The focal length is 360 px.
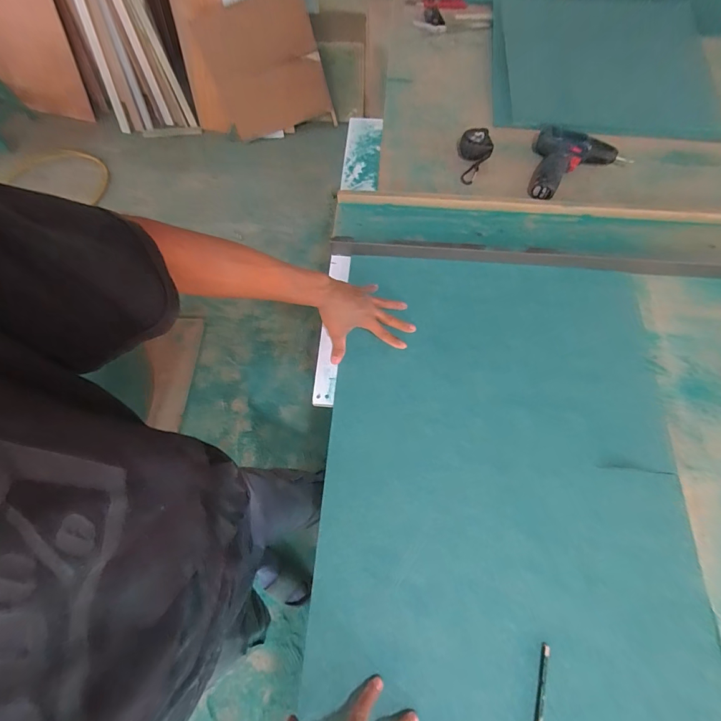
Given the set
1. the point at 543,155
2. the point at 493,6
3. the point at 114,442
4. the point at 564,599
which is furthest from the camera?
the point at 493,6

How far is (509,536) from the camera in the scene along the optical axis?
531 mm

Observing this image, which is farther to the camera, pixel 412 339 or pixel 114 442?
pixel 412 339

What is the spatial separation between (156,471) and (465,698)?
0.480 meters

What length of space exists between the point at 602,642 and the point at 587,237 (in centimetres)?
66.3

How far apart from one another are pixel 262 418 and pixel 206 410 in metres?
0.232

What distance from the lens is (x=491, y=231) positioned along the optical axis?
2.348ft

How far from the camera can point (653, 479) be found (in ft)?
1.806

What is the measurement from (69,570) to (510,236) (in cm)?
78.2

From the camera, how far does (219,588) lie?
45.8 cm

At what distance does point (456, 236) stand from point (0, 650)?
2.536 feet

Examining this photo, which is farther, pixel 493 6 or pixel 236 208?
pixel 236 208

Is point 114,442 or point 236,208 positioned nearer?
point 114,442

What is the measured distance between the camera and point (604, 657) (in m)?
0.470

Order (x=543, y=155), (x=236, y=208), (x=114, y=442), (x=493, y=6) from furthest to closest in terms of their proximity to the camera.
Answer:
(x=236, y=208)
(x=493, y=6)
(x=543, y=155)
(x=114, y=442)

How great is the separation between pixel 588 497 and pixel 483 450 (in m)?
0.164

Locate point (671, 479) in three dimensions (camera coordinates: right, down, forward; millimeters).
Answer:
(477, 182, 553)

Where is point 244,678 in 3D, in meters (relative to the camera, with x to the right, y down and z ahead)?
(-0.355, 0.971, 1.099)

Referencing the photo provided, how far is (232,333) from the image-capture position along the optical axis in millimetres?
1562

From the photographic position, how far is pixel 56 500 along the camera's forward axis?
22.0cm

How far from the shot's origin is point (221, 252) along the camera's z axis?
1.401ft

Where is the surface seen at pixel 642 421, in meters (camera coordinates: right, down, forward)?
(0.462, 0.100, 0.591)

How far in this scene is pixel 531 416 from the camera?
1.929 ft
